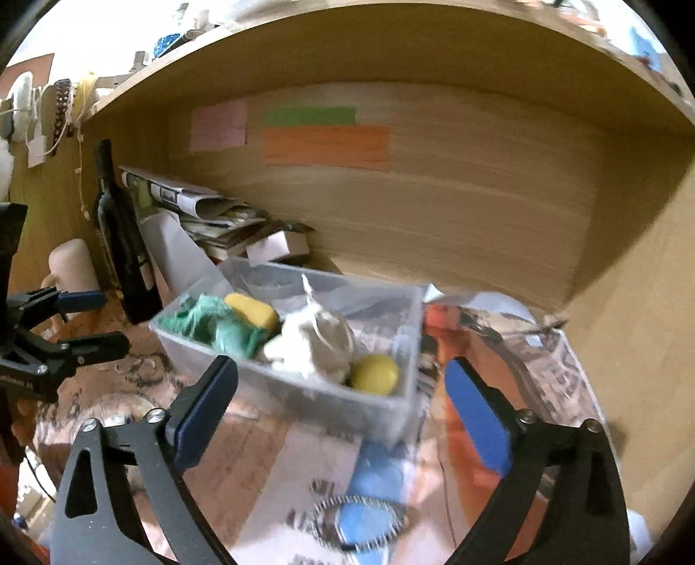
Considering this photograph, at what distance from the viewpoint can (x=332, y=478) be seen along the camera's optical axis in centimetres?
17.7

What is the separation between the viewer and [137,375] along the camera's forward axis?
0.24 meters

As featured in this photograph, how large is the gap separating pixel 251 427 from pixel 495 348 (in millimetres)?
327

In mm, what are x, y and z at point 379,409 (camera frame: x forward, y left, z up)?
(175, -28, -86)

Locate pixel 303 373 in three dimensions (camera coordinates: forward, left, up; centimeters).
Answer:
(18.6, 2.7, -6.1)

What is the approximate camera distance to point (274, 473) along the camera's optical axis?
176mm

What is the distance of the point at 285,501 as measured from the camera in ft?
0.51

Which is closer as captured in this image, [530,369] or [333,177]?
[530,369]

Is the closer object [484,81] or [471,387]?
[471,387]

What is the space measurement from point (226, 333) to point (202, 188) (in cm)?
27.7

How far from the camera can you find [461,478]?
0.17 metres

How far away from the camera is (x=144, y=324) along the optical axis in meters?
0.32

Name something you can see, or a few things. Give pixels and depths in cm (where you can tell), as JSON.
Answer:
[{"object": "green cloth", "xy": [213, 326], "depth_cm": 22.6}, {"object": "yellow ball", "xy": [376, 374], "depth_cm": 23.3}, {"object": "yellow sponge", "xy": [254, 311], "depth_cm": 27.0}, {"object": "clear plastic bin", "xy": [382, 413]}, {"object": "blue watch", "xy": [369, 517], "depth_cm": 14.4}, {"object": "dark wine bottle", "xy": [126, 244], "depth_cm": 29.0}]

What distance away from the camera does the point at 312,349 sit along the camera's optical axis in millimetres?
180

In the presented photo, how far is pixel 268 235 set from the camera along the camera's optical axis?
0.37 metres

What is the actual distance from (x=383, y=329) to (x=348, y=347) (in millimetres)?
150

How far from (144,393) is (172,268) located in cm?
18.5

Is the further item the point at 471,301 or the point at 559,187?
the point at 471,301
